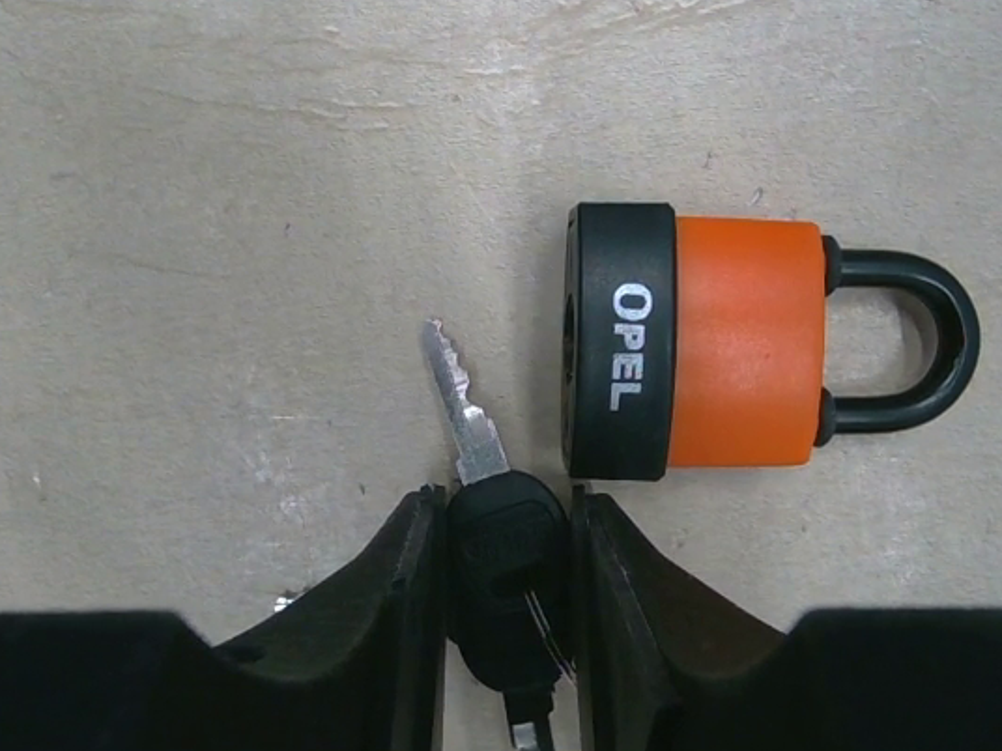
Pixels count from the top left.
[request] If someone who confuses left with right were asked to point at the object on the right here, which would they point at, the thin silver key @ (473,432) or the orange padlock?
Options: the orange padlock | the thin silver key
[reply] the thin silver key
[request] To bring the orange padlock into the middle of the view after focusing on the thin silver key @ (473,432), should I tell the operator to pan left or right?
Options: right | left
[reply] right
